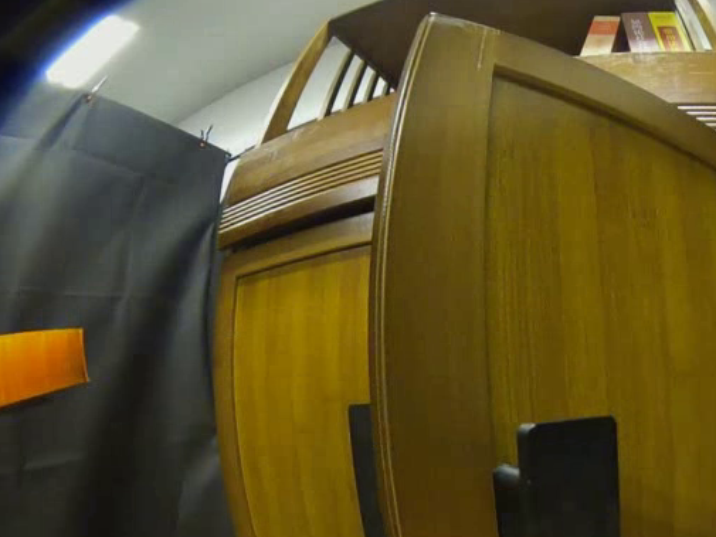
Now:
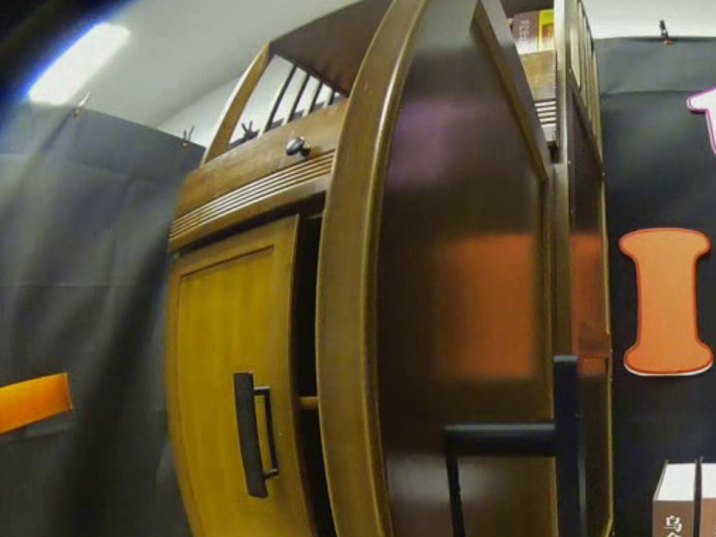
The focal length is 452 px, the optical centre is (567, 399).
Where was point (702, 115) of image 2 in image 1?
out of view
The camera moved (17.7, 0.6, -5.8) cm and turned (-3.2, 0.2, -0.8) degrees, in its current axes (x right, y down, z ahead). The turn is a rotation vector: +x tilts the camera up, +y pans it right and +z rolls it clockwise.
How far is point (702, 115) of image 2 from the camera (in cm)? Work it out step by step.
In image 1: out of view, so can't triangulate
Estimated depth ≈ 78.3 cm
